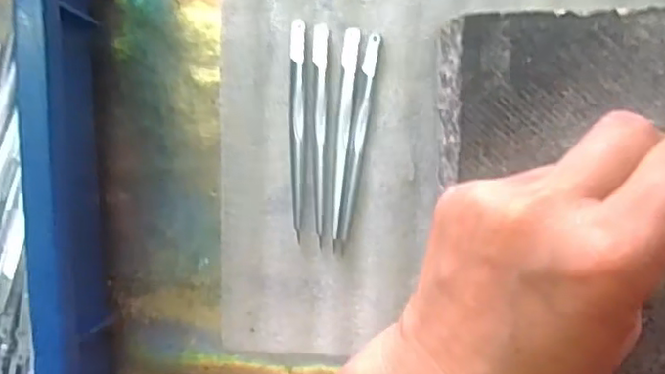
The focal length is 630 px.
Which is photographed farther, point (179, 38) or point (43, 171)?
point (179, 38)

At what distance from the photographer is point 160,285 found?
0.335 m

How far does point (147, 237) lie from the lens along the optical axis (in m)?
0.335

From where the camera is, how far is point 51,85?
25.9 centimetres

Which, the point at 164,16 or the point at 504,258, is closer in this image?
the point at 504,258

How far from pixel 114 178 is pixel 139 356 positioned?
0.313ft

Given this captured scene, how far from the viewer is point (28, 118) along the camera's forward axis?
256 millimetres

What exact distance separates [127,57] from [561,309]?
0.839 feet

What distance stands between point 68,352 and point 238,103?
14.0 cm

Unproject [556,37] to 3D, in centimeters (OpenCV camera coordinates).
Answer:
(8.9, -5.9, 24.9)

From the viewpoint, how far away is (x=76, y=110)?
283 mm

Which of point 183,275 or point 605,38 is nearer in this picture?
point 605,38

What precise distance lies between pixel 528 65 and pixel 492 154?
0.124 ft

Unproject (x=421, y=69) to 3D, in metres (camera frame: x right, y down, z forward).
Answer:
(0.044, -0.058, 0.310)

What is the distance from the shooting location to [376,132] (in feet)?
1.027

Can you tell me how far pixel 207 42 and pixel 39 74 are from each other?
91 millimetres

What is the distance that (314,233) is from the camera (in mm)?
319

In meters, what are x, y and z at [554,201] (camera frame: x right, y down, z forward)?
(0.060, 0.004, 0.166)

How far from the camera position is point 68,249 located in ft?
0.885

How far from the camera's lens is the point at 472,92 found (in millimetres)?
252

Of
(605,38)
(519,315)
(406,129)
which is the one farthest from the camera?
(406,129)

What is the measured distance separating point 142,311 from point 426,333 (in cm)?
19.3

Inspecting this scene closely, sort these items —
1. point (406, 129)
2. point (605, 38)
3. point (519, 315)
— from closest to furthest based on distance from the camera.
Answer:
point (519, 315) → point (605, 38) → point (406, 129)
